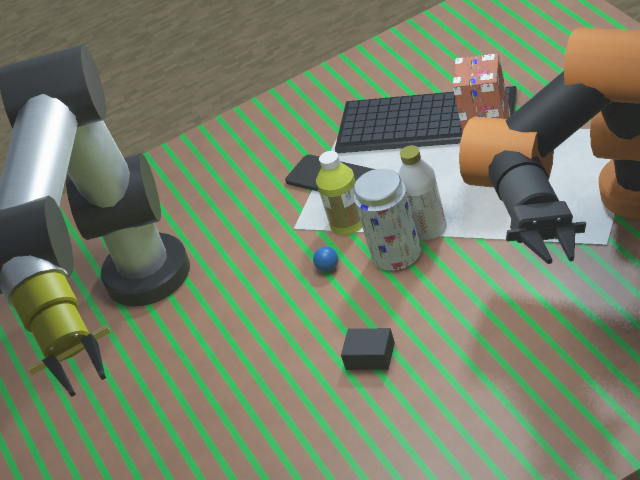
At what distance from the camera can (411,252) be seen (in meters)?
2.278

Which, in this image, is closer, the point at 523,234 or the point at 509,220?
the point at 523,234

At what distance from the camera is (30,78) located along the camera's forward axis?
2031mm

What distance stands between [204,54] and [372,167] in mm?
2006

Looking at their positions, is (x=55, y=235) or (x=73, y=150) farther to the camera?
(x=73, y=150)

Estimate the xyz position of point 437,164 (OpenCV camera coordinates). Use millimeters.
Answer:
(193, -124, 2457)

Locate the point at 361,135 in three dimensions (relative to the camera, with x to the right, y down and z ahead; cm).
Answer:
(7.1, -17.8, 253.7)

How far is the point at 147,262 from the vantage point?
7.728ft

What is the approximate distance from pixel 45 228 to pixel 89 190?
1.097 ft

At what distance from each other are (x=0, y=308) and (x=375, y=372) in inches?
26.88

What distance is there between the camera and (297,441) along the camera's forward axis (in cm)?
208.6

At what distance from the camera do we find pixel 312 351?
86.99 inches

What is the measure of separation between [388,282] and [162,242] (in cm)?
38.0

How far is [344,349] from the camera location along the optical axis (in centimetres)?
215.1

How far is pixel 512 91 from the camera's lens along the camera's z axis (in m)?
2.530

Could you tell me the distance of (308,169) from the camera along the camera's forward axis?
251.5cm

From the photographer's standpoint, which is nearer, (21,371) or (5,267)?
(5,267)
